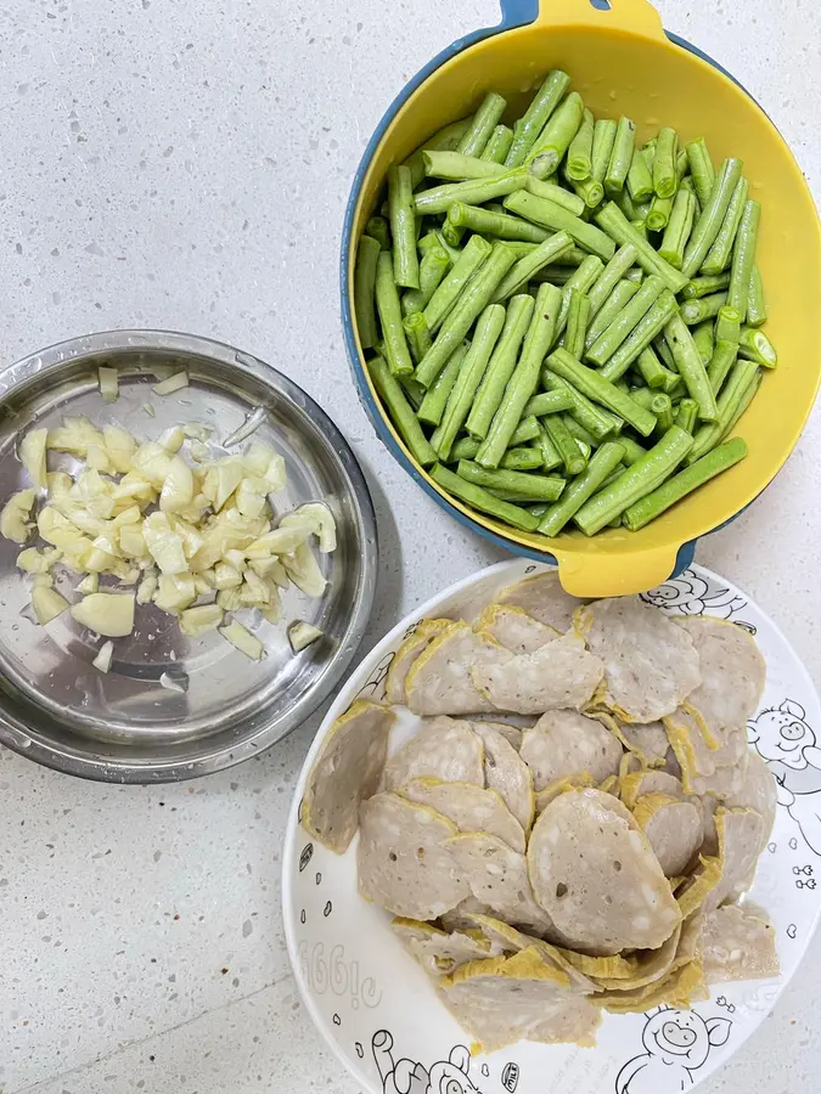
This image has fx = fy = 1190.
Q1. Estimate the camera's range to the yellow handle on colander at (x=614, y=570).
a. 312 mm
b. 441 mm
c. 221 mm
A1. b

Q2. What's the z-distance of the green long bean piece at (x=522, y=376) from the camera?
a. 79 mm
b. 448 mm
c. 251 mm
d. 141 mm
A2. b

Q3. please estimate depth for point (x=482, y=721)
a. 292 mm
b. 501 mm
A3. b

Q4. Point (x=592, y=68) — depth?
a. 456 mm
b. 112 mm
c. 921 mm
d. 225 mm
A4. a

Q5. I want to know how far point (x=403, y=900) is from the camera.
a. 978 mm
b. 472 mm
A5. b

